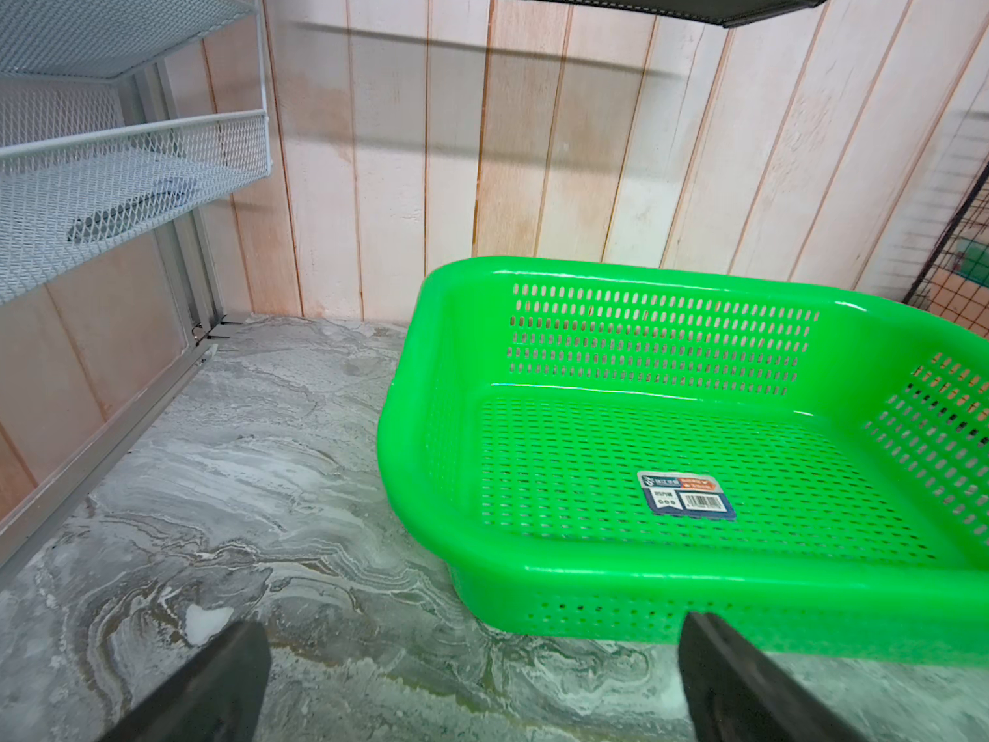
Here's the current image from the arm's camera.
The green basket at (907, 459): left or right of the hand?
Should be right.
Distance the end effector must still advance to come level with the green basket in centimetres?
Looks like 18.1 cm.
